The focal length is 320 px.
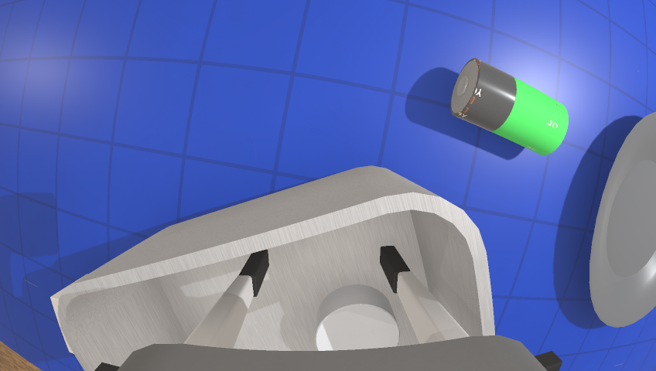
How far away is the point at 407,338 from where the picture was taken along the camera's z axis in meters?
0.185

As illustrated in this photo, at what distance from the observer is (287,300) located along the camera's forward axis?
18.1 cm

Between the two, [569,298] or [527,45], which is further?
[569,298]

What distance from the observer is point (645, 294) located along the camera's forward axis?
0.173 metres

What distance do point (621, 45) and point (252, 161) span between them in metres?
0.288

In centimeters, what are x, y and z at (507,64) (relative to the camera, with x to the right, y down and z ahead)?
(10.8, -7.3, 16.3)

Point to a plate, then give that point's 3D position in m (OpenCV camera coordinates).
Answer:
(626, 233), at (0.239, 0.038, 0.175)

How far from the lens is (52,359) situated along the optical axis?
0.200m

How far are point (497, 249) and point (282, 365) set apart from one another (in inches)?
7.01

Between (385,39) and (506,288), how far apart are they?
17.4 centimetres

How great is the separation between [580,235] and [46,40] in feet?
1.384

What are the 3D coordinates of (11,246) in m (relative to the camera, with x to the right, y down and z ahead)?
(-0.284, 0.055, 0.183)

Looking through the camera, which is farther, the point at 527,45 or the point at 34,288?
the point at 34,288

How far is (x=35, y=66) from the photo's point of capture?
0.161m

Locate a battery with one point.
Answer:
(508, 107)

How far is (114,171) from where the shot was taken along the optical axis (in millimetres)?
173

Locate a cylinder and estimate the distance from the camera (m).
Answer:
[356, 320], 0.156 m

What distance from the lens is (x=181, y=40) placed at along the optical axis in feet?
0.531

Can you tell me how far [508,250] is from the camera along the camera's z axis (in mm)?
180
